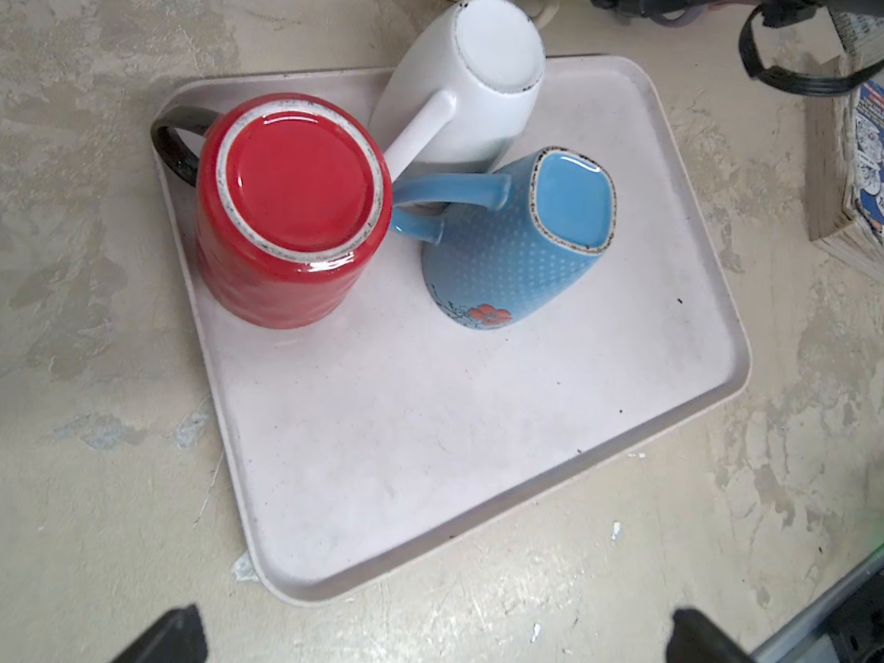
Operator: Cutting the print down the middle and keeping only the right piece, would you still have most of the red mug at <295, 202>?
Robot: no
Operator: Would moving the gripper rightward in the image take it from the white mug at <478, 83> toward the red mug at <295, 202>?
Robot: no
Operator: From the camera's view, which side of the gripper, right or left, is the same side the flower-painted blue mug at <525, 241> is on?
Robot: right
